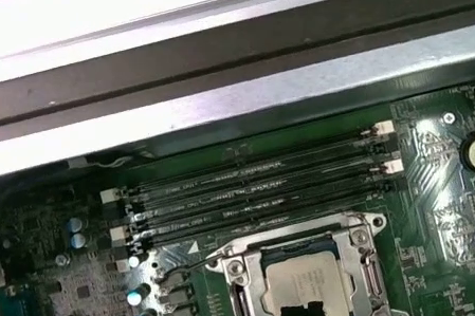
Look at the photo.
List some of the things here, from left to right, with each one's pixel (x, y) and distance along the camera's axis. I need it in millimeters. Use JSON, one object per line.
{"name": "cylindrical capacitor", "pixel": [62, 260], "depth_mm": 232}
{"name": "cylindrical capacitor", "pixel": [74, 225], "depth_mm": 225}
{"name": "cylindrical capacitor", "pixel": [77, 241], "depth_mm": 225}
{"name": "cylindrical capacitor", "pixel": [134, 261], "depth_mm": 226}
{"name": "cylindrical capacitor", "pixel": [135, 296], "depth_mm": 225}

